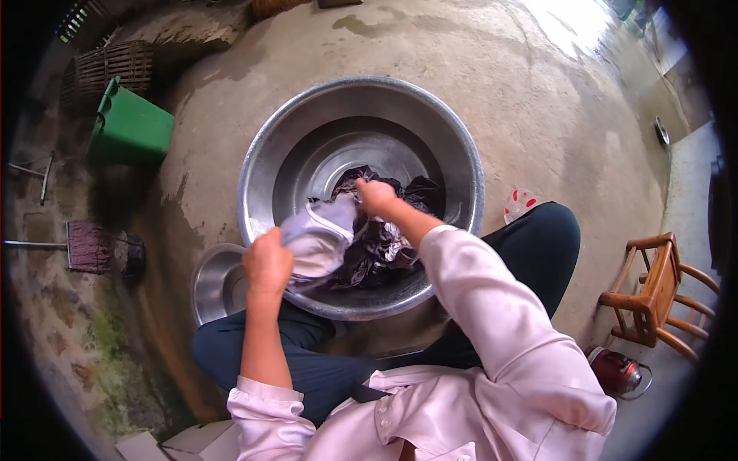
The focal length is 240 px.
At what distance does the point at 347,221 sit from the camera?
51.7cm

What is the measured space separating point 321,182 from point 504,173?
0.62 m

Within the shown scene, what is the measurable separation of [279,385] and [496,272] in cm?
34.2

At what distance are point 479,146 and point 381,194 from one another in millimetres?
448

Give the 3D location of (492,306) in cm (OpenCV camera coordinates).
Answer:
(14.2, 10.3, 22.8)

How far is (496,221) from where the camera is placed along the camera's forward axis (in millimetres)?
692

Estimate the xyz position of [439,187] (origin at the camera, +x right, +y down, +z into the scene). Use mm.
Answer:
(217, -87, 685)

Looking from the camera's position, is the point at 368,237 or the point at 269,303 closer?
the point at 269,303

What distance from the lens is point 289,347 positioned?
430mm

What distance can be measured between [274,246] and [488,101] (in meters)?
0.88

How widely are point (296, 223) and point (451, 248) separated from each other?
0.861 feet

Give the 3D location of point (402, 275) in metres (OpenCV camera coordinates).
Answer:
(0.094, 0.158, 0.618)

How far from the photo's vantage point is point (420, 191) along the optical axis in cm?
68.2

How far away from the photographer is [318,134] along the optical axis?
0.74 metres

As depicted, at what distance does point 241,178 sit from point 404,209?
0.47 m

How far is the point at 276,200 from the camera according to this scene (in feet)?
2.36

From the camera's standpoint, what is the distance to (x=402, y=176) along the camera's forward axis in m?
0.73

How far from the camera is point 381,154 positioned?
743 millimetres

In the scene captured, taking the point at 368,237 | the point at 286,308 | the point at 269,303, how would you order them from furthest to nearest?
the point at 368,237
the point at 286,308
the point at 269,303

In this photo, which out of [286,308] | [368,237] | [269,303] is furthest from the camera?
[368,237]

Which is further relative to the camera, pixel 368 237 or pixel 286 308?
pixel 368 237

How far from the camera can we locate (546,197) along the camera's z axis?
0.68m

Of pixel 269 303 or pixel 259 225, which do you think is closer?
pixel 269 303
